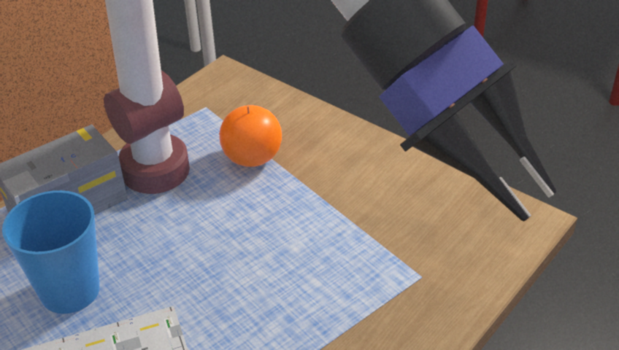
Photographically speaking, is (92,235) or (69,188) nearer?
(92,235)

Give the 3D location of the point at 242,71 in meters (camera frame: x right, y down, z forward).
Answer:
(-0.095, -0.147, 1.233)

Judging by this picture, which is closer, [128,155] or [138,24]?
[138,24]

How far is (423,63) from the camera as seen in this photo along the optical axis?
53.5 cm

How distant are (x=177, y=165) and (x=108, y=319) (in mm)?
214

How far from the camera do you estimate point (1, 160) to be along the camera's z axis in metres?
1.346

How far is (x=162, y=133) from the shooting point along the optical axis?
3.321ft

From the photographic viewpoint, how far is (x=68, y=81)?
139.0 cm

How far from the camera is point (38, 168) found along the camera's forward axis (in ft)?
3.179

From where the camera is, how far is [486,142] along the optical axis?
2.093m

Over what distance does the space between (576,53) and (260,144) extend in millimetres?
1576

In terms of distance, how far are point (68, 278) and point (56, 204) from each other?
0.084 metres

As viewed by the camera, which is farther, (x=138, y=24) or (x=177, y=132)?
(x=177, y=132)

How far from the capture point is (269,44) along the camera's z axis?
243.4 cm

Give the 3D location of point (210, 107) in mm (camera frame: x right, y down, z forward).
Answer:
(-133, -91, 1172)

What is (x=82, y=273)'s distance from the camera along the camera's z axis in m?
0.875

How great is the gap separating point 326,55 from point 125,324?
160.5 cm
